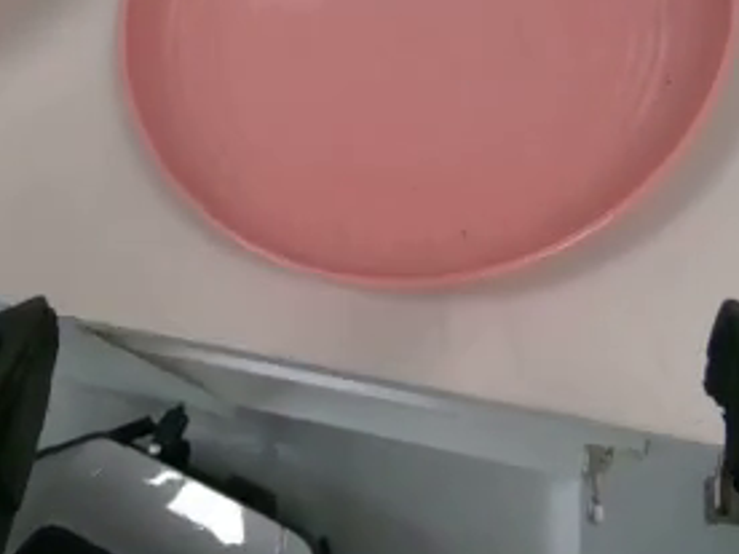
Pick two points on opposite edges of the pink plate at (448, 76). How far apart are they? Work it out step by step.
True size ≈ 16.5 cm
Opposite edges: (127, 76), (721, 76)
Size in pixels = 721 - 127 = 594 px
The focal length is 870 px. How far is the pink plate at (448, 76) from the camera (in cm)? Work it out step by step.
Depth = focal length × true size / size in pixels = 870 × 16.5 / 594 = 24.2 cm
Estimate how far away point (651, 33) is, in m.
0.23
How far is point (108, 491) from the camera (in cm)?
83.4
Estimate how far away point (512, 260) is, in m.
0.23
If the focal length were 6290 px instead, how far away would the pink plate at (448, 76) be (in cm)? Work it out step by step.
Depth = focal length × true size / size in pixels = 6290 × 16.5 / 594 = 174.7 cm
